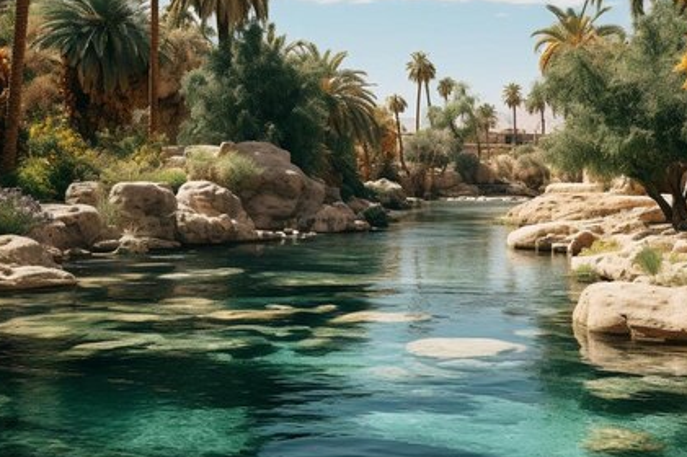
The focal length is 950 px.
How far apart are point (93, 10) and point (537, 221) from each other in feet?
70.0

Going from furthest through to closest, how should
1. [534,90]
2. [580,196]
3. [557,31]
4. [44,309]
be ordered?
[557,31] > [580,196] > [534,90] > [44,309]

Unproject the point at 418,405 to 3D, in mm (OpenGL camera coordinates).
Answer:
(812, -1916, -10344)

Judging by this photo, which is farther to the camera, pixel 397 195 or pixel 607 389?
pixel 397 195

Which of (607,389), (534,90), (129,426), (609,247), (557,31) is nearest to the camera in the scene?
(129,426)

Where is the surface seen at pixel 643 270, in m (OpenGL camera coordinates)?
(6.28, -0.87, -19.92)

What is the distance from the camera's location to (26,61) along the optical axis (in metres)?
46.5

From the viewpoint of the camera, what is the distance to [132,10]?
137 ft

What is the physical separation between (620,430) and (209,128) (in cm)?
3634

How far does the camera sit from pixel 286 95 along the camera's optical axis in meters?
44.6

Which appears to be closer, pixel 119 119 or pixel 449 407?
pixel 449 407

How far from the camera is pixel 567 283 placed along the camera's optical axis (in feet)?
72.2

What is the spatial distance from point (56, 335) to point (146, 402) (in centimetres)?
439

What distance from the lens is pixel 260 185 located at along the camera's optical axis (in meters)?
38.1

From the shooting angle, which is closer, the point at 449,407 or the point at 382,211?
the point at 449,407

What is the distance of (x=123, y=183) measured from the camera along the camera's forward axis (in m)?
30.3

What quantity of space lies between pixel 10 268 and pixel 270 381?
9639 mm

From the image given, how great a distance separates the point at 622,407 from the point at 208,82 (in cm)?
3689

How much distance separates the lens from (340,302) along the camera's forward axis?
61.1 ft

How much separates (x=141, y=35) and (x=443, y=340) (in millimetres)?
31346

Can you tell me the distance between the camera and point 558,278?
23.1 meters

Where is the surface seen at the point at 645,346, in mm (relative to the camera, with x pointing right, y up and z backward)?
(4303, -1684, -13625)

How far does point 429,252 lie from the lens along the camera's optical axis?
3055cm
